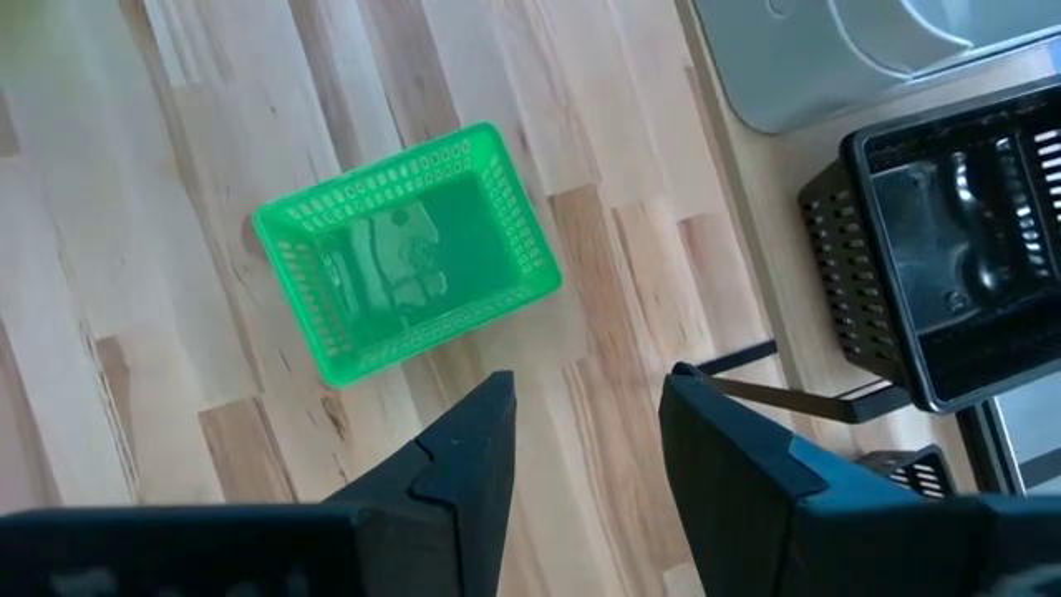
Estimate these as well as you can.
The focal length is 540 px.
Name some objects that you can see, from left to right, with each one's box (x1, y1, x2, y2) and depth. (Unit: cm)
1. green plastic basket: [254, 124, 562, 386]; 37.4 cm
2. black metal bracket: [698, 340, 910, 425]; 22.6 cm
3. black plastic basket: [799, 76, 1061, 413]; 26.4 cm
4. black plastic basket: [855, 444, 957, 499]; 38.9 cm
5. black metal bracket: [957, 400, 1025, 496]; 42.5 cm

